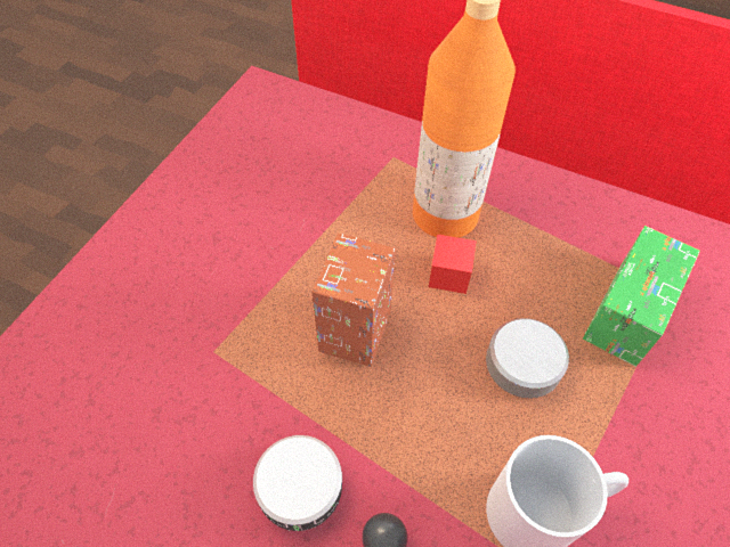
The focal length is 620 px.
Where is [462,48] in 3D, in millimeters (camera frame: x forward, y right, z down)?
(596, 93, -216)

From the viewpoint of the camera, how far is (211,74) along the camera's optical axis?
7.342ft

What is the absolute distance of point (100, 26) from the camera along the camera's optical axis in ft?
7.85

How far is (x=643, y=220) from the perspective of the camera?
2.704 ft

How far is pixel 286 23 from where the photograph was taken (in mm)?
2415

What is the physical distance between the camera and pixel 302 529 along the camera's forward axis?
0.59 metres

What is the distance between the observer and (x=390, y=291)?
27.14 inches

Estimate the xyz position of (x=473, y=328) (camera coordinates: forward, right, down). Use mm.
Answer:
(729, 127, 65)

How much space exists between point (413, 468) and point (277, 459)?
0.456 feet

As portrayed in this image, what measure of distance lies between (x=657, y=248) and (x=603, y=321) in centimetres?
10.9

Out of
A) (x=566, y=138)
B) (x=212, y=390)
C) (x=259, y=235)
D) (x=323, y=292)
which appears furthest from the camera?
(x=566, y=138)

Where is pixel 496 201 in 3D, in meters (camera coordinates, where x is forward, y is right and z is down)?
(0.841, 0.178, -0.098)

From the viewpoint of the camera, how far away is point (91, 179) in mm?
1948

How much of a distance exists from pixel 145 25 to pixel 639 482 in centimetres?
239.7

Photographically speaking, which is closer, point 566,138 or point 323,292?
point 323,292

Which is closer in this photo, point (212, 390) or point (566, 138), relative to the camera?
point (212, 390)

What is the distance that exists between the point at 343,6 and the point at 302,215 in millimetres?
414

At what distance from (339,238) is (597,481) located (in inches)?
13.00

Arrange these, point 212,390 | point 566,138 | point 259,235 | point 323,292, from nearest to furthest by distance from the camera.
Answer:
point 323,292
point 212,390
point 259,235
point 566,138

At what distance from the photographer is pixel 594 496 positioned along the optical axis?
1.793 ft

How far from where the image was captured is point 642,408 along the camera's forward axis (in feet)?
2.22

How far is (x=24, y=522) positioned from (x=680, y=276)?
0.72 meters

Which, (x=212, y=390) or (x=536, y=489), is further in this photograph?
(x=212, y=390)
